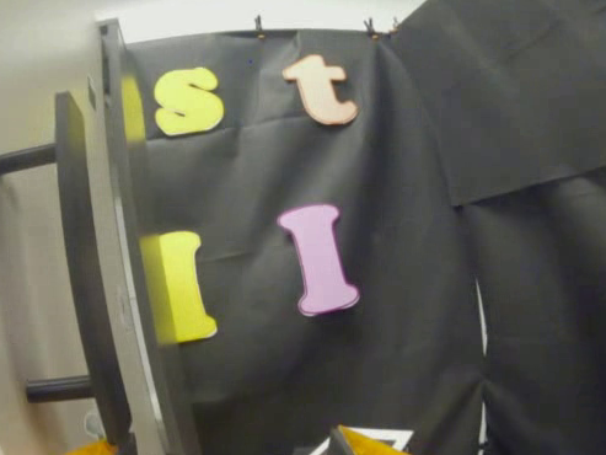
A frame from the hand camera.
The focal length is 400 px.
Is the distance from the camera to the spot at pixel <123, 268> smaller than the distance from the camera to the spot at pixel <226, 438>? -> Yes.
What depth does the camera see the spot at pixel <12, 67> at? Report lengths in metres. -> About 0.140 m.
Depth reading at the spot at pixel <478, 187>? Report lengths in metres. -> About 0.983 m.
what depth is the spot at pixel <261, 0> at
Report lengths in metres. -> About 1.206 m.
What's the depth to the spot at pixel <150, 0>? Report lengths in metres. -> About 1.155 m.
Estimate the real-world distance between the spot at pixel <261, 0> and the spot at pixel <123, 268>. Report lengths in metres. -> About 1.280 m.
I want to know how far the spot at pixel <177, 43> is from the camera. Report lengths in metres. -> About 1.071 m.
